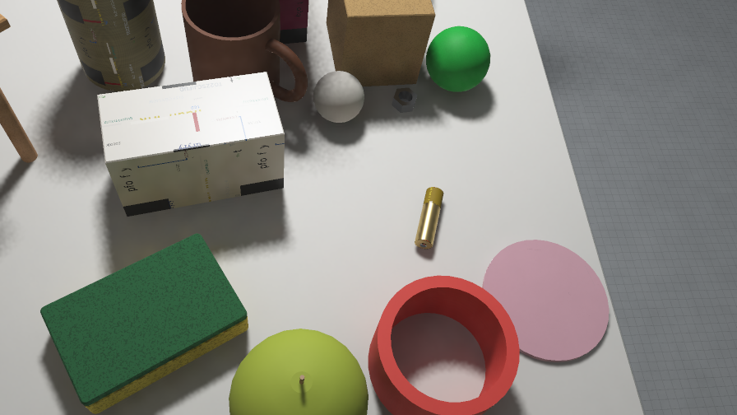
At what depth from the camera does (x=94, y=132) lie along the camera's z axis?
508mm

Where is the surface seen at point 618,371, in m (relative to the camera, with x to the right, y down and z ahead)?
(0.183, 0.120, 0.461)

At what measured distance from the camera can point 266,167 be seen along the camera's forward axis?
471mm

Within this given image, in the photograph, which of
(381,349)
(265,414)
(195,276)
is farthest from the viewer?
(195,276)

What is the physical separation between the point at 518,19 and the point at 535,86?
3.50 inches

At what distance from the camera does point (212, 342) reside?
1.376 ft

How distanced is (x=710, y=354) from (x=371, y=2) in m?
1.007

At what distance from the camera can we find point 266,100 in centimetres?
45.4

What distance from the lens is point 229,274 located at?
0.461m

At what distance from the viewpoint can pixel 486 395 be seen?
1.281ft

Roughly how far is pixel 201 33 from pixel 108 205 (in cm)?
14.7

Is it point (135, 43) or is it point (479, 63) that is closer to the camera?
point (135, 43)

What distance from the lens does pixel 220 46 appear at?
0.466m

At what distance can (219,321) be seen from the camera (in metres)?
0.413

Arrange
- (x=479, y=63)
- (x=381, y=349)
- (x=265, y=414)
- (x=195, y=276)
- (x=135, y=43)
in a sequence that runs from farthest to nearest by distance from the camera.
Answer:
(x=479, y=63) → (x=135, y=43) → (x=195, y=276) → (x=381, y=349) → (x=265, y=414)

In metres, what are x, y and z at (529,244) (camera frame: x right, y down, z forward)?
(0.128, 0.030, 0.501)

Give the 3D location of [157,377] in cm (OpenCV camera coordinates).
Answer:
(-13.7, 11.1, 41.1)

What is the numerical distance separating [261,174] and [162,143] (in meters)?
0.080

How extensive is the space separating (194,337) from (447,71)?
300mm

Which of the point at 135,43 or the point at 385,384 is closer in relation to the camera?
the point at 385,384

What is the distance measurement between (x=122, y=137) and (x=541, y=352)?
329 millimetres

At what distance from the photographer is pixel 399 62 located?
547 mm
